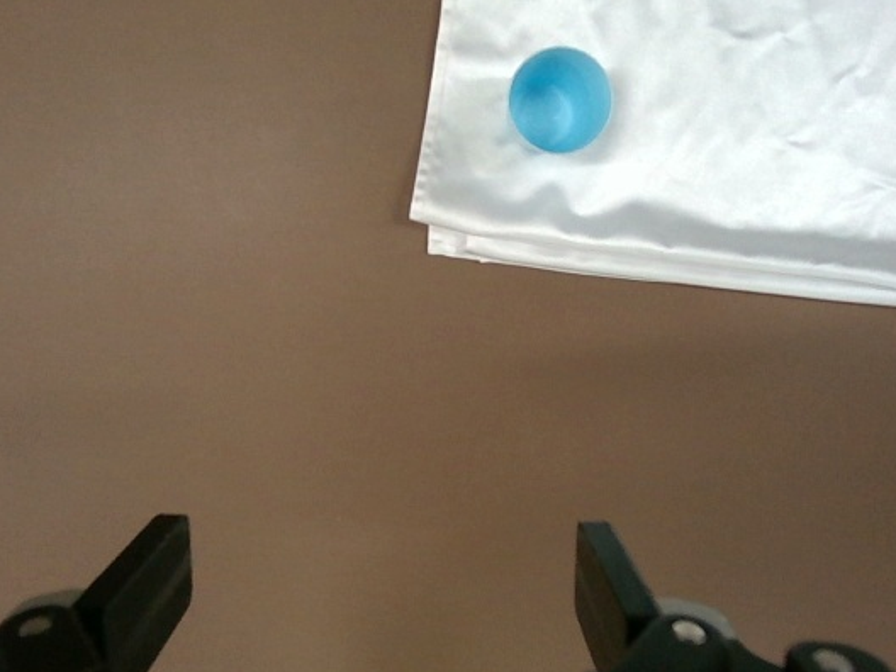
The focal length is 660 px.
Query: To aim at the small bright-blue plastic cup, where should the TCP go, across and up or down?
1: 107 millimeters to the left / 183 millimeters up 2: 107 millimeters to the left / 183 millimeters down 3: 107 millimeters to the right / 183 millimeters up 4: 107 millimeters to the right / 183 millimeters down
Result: 3
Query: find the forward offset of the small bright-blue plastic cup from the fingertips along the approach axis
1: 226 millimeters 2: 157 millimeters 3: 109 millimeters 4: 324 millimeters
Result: 4
